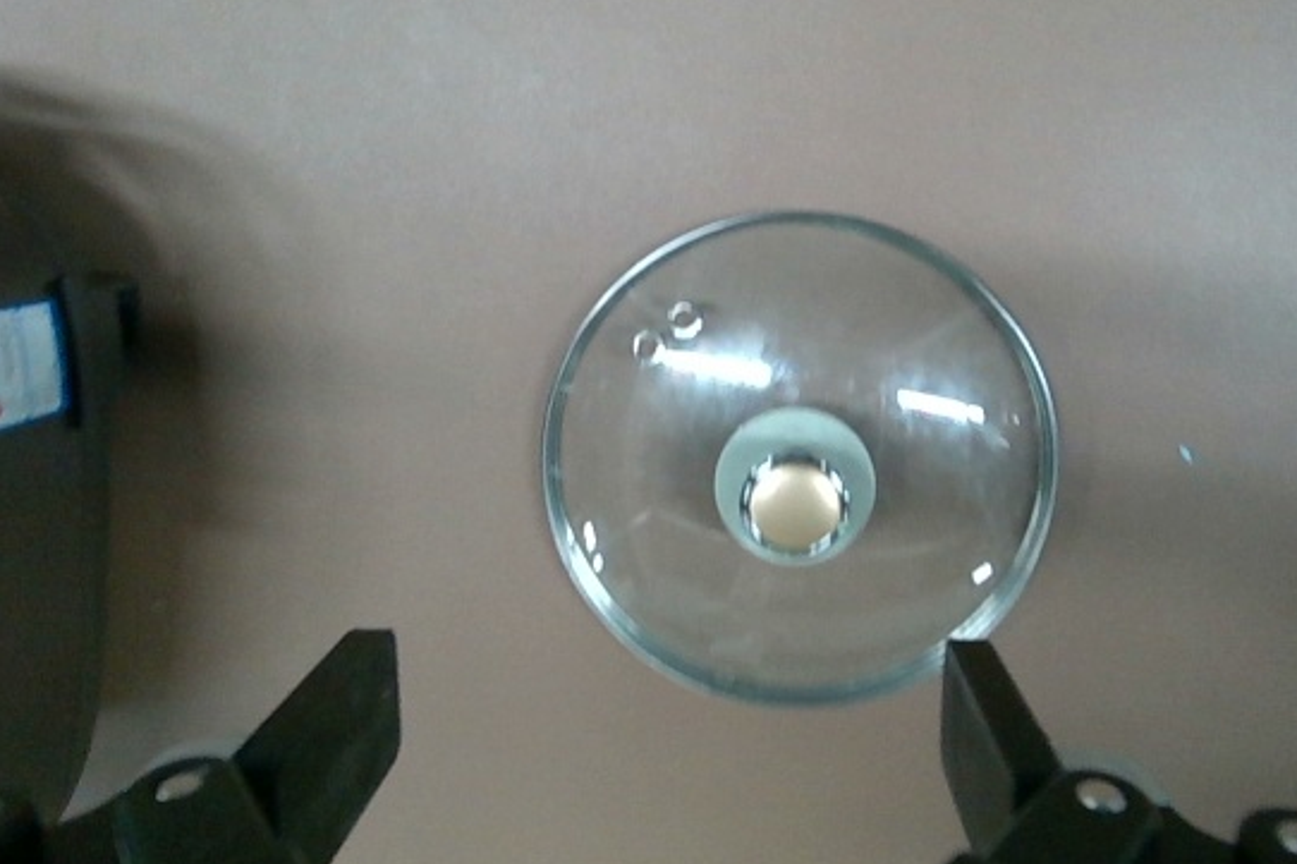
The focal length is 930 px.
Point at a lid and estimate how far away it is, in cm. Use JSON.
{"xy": [800, 446], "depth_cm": 39.0}
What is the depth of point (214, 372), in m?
0.443
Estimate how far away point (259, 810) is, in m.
0.101
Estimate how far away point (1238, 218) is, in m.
0.415
